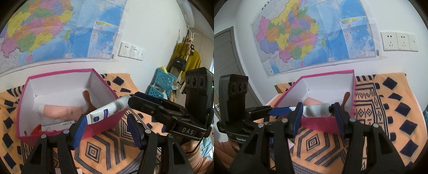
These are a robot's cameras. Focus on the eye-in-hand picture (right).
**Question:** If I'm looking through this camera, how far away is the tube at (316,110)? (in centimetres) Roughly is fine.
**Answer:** Roughly 13cm from the viewpoint.

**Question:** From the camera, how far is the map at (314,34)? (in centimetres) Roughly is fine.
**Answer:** Roughly 36cm.

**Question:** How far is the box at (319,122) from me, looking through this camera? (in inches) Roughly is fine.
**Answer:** Roughly 8in from the viewpoint.

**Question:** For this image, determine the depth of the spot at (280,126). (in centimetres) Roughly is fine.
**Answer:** Its depth is about 7cm.

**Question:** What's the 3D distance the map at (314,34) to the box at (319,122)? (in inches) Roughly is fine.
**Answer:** Around 15in, point to point.

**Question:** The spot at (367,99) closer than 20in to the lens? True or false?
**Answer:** True.

